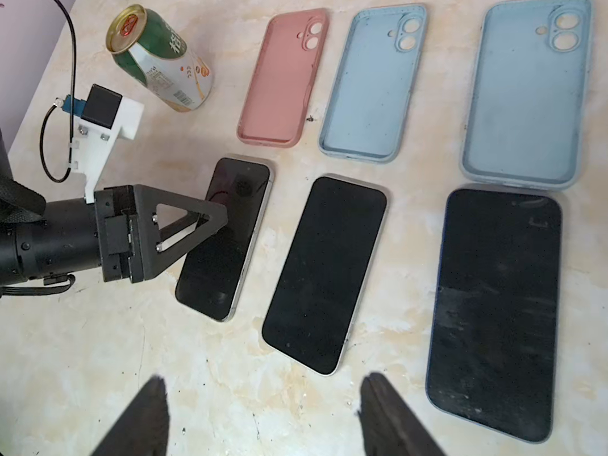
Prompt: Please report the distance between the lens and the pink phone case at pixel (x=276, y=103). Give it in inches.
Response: 16.4 in

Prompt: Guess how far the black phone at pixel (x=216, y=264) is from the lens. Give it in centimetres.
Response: 37.9 cm

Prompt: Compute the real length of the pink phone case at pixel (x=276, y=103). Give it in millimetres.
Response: 155 mm

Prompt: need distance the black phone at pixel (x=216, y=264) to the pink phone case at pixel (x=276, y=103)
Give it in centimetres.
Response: 17.1 cm

